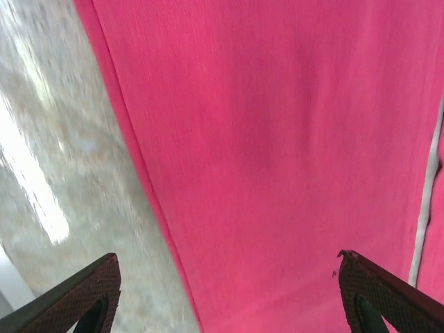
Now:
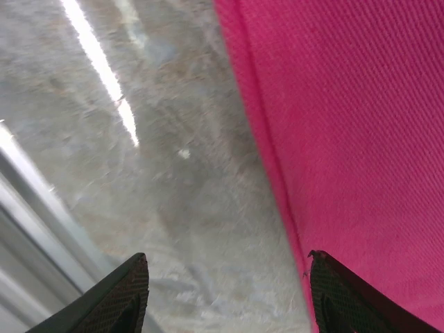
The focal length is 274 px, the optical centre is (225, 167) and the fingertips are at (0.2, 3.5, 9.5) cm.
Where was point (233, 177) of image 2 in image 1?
[134, 218]
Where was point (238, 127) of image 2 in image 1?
[135, 187]
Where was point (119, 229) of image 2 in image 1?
[46, 263]
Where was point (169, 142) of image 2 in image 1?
[90, 197]
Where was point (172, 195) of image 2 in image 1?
[91, 232]
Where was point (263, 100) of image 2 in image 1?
[148, 171]
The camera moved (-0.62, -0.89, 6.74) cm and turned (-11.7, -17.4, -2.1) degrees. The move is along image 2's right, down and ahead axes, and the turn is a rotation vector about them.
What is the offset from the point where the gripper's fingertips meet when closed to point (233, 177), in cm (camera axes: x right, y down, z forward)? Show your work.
Match in image 1: (134, 218)
Lens distortion: small
Corrected for the turn = (134, 218) rotated by (11.7, 17.4, 2.1) degrees = (221, 158)
Disparity in y = 158 - 177 = -19 px
Pixels from centre = 158 - 167 = -9 px
Depth = (focal length * move down - pixels from centre * move ahead) / disparity = (274 * (-0.89) - (-9) * 6.74) / (-19) = (-243.86 - (-60.66)) / (-19) = -183.2 / (-19) = 9.6 cm
Right of the camera = (x - centre x) * depth / focal length = (233 - 225) * 9.6 / 274 = 0.3 cm
Down from the camera = (y - centre y) * depth / focal length = (177 - 167) * 9.6 / 274 = 0.4 cm
Offset = (right, down, depth) - fingertips = (0.3, 0.4, 9.6) - (0.2, 3.5, 9.5) = (0.1, -3.1, 0.1) cm
Between the fingers? no
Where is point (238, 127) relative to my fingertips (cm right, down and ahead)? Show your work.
Match in image 1: (135, 187)
Lens distortion: small
Corrected for the turn = (135, 187) rotated by (11.7, 17.4, 2.1) degrees = (222, 129)
Disparity in x = 222 - 238 = -16 px
Pixels from centre = 222 - 225 = -3 px
Depth = (focal length * move right - pixels from centre * move ahead) / disparity = (274 * (-0.62) - (-3) * 6.74) / (-16) = (-169.88 - (-20.22)) / (-16) = -149.66 / (-16) = 9.4 cm
Right of the camera = (x - centre x) * depth / focal length = (238 - 225) * 9.4 / 274 = 0.4 cm
Down from the camera = (y - centre y) * depth / focal length = (127 - 167) * 9.4 / 274 = -1.4 cm
Offset = (right, down, depth) - fingertips = (0.4, -1.4, 9.4) - (0.2, 3.5, 9.5) = (0.2, -4.9, -0.1) cm
Between the fingers? no
